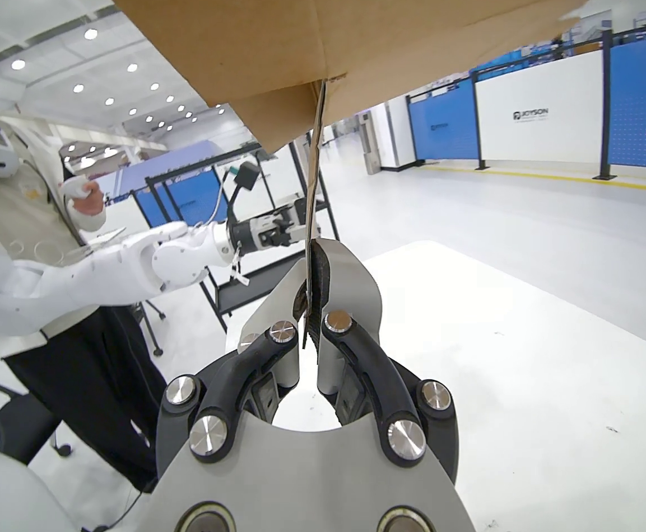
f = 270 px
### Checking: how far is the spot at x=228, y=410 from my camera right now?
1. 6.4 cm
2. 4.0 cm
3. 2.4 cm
1.

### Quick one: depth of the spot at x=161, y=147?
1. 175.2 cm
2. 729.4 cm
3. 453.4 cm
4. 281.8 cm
3.

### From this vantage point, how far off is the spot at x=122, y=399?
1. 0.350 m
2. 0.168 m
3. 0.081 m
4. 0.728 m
4.

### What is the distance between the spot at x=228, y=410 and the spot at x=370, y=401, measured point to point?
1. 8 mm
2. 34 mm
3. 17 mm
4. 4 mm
2.

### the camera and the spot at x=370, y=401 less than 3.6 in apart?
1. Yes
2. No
1.

